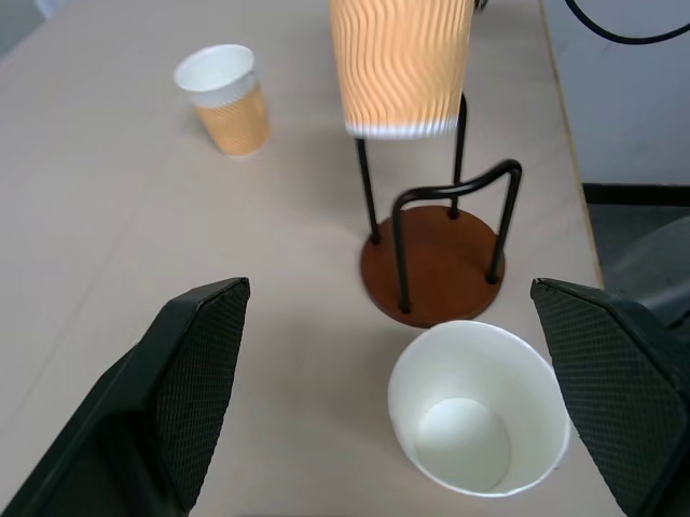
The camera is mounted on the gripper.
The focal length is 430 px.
### How far does point (202, 100) lie from the point of view of this shot?
368 millimeters

### Please determine how far apart point (202, 100) and point (181, 332) are.
349 millimeters

### Point (181, 332) — depth?
69 millimeters

